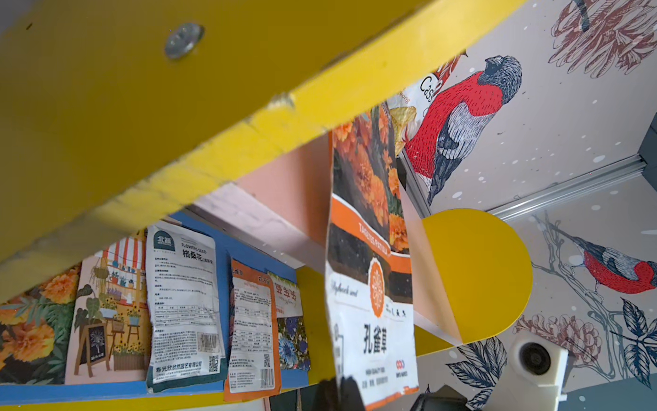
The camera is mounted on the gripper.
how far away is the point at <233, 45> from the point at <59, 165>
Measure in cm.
About 6.1 cm.

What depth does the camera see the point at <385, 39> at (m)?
That's 0.052 m.

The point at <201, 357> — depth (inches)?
That's 13.9 in.

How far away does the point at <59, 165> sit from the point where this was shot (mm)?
90 mm.

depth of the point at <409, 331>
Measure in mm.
158 mm.

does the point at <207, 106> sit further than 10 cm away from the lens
no

